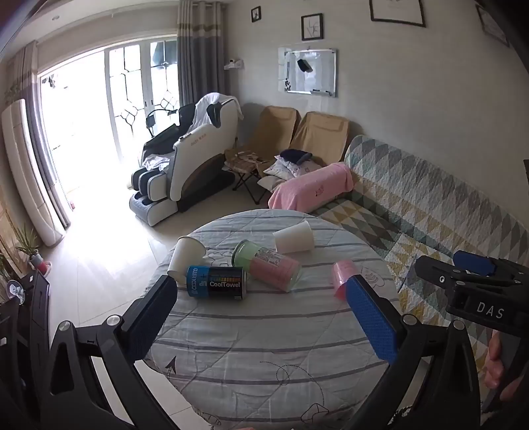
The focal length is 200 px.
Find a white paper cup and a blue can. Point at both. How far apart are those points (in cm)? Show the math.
White paper cup: at (296, 237), depth ≈ 46.2 cm
Blue can: at (206, 281), depth ≈ 35.8 cm
Difference in the image plane ≈ 19.7 cm
Depth difference = 46.2 − 35.8 = 10.4 cm
Straight-line distance = √(difference in the image plane² + depth difference²) = √(19.7² + 10.4²) = 22.3 cm
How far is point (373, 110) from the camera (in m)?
1.185
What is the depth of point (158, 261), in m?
1.416
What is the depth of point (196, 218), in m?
1.842
